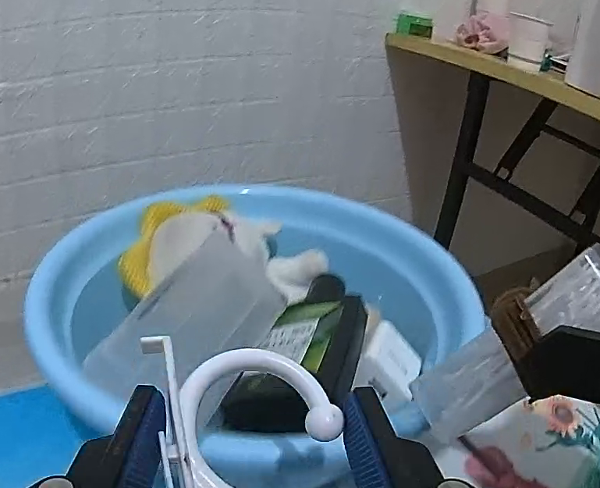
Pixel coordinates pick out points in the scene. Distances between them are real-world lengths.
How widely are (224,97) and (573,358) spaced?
70.9cm

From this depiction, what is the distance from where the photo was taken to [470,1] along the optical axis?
0.893 metres

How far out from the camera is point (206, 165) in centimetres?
78.0

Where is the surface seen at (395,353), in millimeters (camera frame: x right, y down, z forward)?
(53, 59, 255)

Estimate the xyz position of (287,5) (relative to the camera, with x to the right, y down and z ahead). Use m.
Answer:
(-0.013, -0.390, 0.713)

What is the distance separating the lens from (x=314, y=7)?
0.738m

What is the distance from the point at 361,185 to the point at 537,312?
2.813 ft

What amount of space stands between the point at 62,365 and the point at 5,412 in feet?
0.450

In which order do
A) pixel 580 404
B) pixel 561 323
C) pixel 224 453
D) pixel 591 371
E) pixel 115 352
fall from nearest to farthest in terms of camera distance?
pixel 591 371
pixel 561 323
pixel 224 453
pixel 115 352
pixel 580 404

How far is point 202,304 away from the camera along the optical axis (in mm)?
237

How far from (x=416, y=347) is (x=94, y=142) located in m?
0.577

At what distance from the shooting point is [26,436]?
0.812ft

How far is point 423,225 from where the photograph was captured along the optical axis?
114.3 centimetres

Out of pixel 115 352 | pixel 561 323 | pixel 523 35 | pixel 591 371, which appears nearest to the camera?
pixel 591 371

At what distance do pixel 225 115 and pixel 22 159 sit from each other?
328 mm

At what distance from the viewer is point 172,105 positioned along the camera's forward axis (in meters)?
0.698

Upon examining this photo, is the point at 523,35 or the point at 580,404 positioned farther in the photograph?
the point at 523,35

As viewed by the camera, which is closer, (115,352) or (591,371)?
(591,371)

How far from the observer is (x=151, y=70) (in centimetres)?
65.6

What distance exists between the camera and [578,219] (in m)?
0.745

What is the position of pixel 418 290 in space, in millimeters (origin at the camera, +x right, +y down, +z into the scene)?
(79, 30, 309)

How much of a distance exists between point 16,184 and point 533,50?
2.626 ft

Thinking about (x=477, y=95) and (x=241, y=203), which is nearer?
(x=241, y=203)
